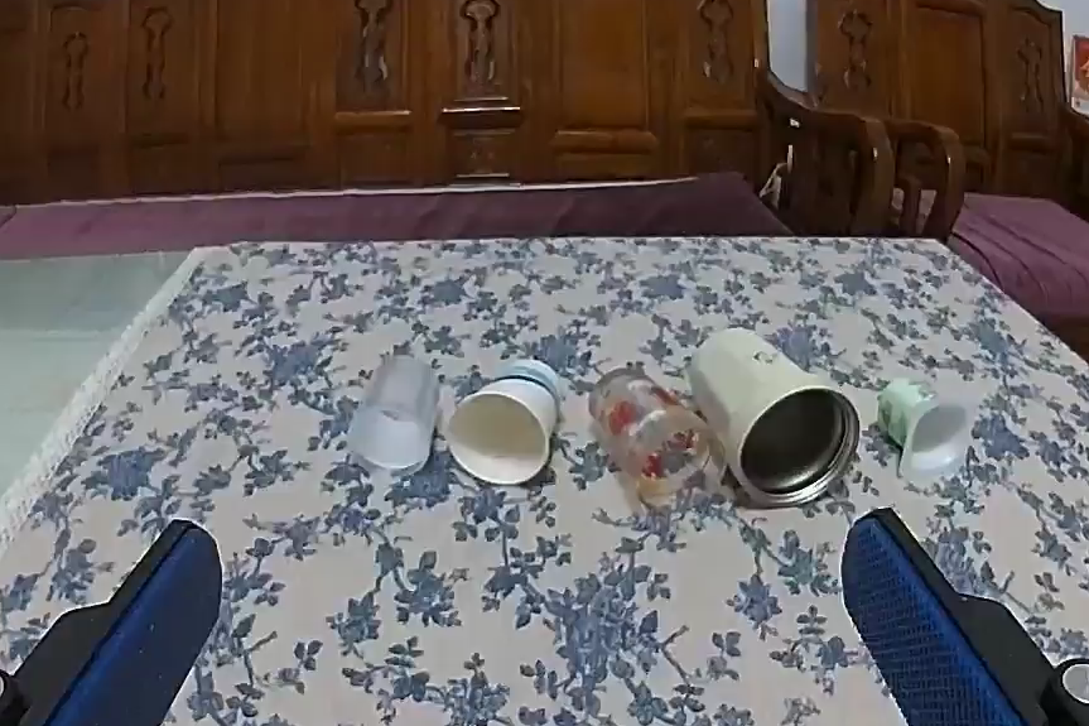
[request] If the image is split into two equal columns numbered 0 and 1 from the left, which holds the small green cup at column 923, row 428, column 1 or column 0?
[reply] Column 1
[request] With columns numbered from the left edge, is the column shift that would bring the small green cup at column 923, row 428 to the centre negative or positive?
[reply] Negative
